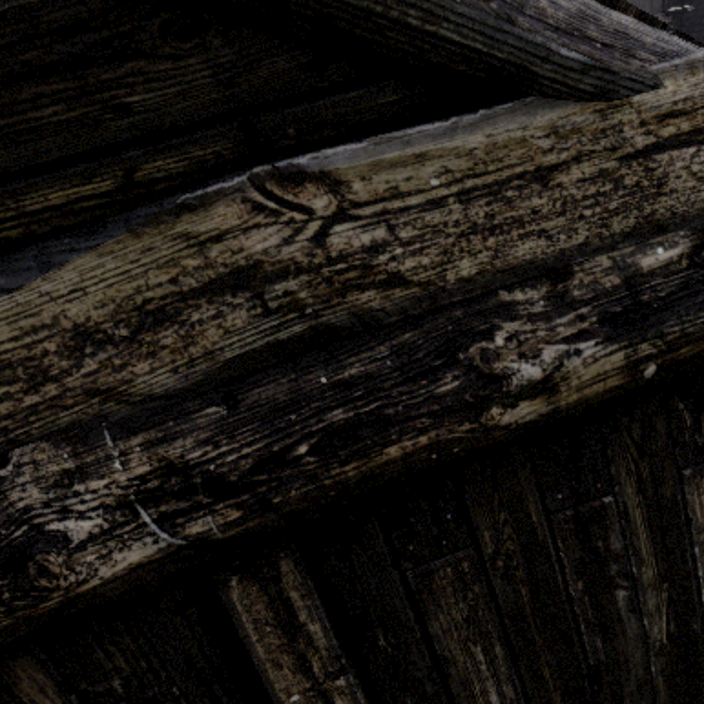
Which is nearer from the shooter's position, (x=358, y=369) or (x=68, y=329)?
(x=68, y=329)

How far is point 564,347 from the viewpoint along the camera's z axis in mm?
1474

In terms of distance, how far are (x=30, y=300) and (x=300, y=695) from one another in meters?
1.28

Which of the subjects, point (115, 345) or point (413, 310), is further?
point (413, 310)

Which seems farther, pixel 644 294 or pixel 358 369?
pixel 644 294

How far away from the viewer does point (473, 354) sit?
56.5 inches

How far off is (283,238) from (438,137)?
429 millimetres

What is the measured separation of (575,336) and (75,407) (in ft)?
3.94

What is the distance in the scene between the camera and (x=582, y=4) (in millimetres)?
1426

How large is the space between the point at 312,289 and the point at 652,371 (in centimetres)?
95

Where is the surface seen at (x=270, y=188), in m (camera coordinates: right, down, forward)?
(-0.18, -0.36, 1.30)

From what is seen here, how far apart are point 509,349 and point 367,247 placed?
0.43 metres

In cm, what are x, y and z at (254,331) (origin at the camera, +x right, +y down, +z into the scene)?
(-23, -5, 135)

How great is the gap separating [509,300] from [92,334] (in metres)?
0.99

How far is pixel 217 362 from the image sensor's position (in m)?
1.34

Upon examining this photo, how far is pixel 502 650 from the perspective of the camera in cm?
186

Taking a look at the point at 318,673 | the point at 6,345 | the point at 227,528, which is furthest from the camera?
the point at 318,673

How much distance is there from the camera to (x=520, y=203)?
4.78 ft

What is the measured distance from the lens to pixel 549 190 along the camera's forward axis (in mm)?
1471

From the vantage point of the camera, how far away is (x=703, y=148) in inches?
61.4

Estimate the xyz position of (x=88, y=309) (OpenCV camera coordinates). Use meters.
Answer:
(-0.56, -0.09, 1.25)

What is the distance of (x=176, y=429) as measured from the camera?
1318mm

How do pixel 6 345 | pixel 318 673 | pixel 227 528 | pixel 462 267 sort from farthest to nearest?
pixel 318 673, pixel 462 267, pixel 227 528, pixel 6 345
